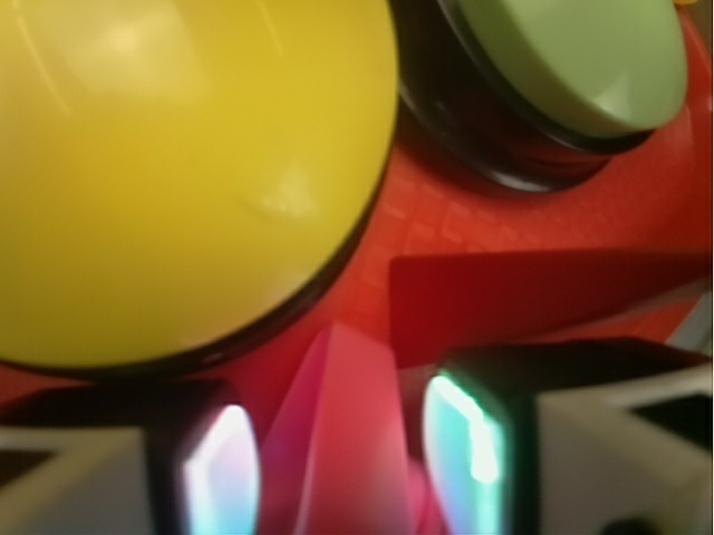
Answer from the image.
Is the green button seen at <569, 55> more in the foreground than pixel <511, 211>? Yep.
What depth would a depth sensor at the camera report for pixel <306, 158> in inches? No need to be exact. 2 inches.
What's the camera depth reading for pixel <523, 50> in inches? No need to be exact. 2 inches.
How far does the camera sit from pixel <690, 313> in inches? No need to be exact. 4 inches.
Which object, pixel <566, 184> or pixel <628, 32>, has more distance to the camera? Pixel <566, 184>.
